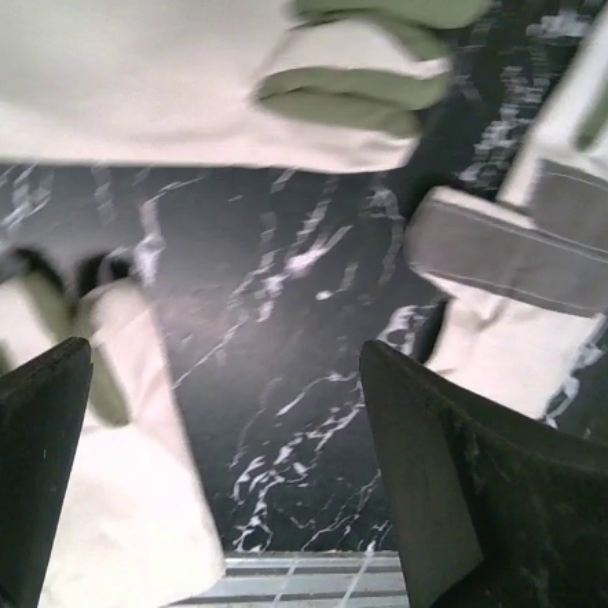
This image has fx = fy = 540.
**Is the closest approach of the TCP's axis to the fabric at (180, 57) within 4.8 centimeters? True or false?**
true

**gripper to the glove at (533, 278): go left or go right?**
right

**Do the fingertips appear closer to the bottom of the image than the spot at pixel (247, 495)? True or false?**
false

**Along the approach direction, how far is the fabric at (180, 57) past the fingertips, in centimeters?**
11.1 centimeters

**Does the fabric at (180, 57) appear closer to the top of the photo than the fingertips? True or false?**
true

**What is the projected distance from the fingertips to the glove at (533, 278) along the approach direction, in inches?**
4.5 inches

